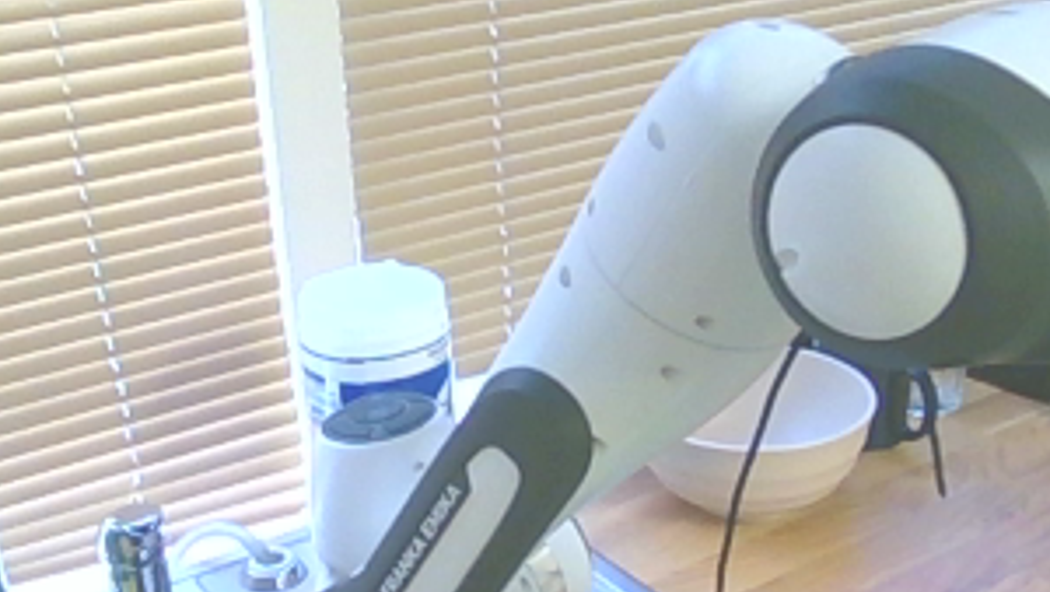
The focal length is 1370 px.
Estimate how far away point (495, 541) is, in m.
0.619
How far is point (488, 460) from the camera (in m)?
0.611
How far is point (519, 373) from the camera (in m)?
0.601
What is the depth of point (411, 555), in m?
0.649
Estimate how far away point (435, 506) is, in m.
0.633
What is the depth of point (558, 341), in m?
0.598
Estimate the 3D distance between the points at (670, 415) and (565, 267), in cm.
7.9
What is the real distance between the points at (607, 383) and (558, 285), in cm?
5.0
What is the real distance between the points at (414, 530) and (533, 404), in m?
0.096
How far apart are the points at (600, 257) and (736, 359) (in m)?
0.073
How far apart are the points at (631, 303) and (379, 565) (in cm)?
18.9
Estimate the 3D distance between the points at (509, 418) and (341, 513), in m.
0.213
